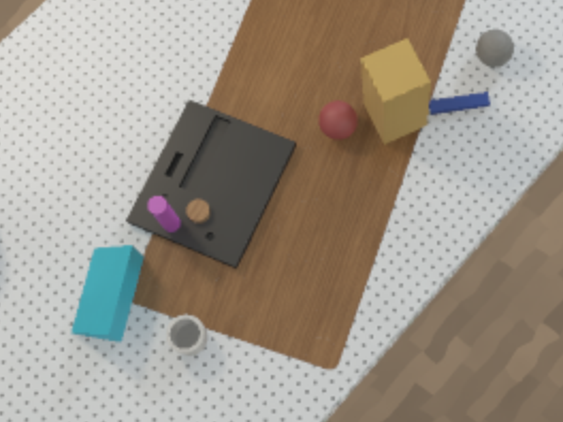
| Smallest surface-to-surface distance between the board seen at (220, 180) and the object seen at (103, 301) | 2.5 centimetres |
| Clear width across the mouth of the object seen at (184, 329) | 2.9 centimetres |
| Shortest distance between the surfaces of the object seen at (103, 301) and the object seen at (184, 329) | 4.7 centimetres |
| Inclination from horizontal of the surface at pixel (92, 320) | 42° |
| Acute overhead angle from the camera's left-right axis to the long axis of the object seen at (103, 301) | 78° |
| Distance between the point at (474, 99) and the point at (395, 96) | 13.7 centimetres |
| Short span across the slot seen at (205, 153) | 1.8 centimetres |
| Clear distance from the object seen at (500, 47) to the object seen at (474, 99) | 2.6 centimetres |
